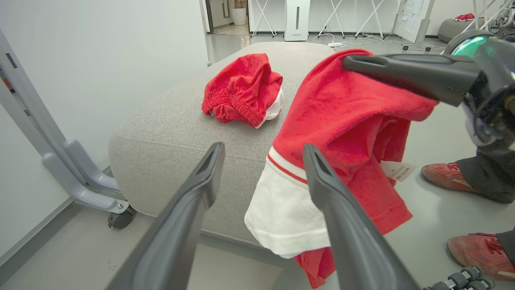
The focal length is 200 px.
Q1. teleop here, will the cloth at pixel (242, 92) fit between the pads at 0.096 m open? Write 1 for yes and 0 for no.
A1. 0

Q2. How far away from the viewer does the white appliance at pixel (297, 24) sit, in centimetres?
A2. 300.2 cm

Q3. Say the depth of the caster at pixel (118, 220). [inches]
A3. 22.5 in

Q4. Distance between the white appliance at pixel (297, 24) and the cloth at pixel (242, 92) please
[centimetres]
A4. 320.6 cm

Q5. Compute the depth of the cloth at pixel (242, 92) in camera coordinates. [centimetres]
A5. 34.5 cm

